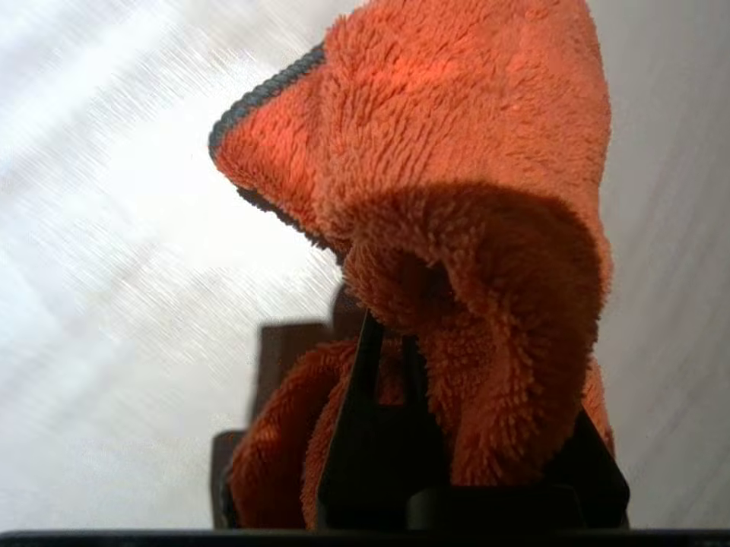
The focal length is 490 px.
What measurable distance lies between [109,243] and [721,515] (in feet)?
0.685

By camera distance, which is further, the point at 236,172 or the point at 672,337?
the point at 672,337

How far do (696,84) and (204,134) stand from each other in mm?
158

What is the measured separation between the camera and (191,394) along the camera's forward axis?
0.142 meters

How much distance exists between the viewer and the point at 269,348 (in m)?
0.143

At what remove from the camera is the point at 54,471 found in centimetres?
13.8

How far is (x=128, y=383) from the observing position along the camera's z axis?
0.140 metres

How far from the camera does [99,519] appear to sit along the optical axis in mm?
139

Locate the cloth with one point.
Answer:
(448, 228)

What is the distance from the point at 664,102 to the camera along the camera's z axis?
0.154 metres

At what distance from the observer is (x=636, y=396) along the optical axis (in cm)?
15.2

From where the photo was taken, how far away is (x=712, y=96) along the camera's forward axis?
0.155 meters

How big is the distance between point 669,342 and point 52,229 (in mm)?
187

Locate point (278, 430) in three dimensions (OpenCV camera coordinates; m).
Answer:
(-0.019, 0.035, 0.110)

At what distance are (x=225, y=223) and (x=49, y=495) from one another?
86 millimetres

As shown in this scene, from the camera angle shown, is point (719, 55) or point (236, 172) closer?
point (236, 172)

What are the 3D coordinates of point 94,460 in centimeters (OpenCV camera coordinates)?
(-7.3, 5.1, 13.9)
